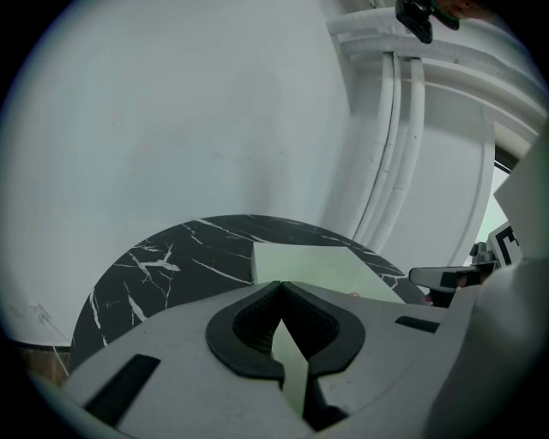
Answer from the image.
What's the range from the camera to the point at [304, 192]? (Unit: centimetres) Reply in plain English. 73.7 cm.
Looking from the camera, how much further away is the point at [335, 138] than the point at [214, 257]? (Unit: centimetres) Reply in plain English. That's about 49.6 cm.
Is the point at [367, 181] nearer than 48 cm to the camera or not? nope
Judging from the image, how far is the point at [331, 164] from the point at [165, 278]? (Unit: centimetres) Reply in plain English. Close to 100.0 cm.
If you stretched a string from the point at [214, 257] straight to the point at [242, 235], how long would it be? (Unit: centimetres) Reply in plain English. Approximately 12.2 cm.
